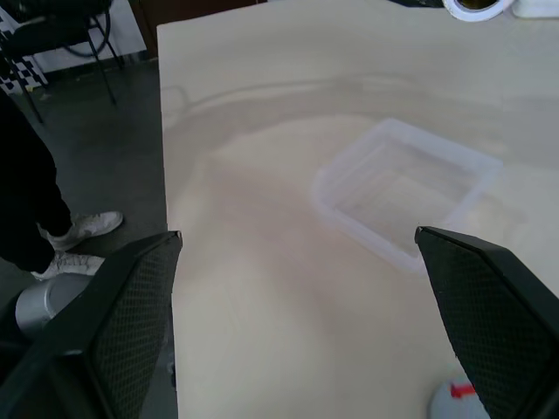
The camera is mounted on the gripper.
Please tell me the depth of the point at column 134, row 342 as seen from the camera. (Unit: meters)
around 0.068 m
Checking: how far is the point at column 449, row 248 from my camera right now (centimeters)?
around 8.6 cm
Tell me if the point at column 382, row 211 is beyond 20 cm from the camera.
yes
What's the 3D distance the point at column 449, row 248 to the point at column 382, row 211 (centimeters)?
around 20.5 cm
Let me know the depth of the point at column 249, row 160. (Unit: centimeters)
around 36.0 cm
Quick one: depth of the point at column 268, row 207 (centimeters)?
around 31.3 cm
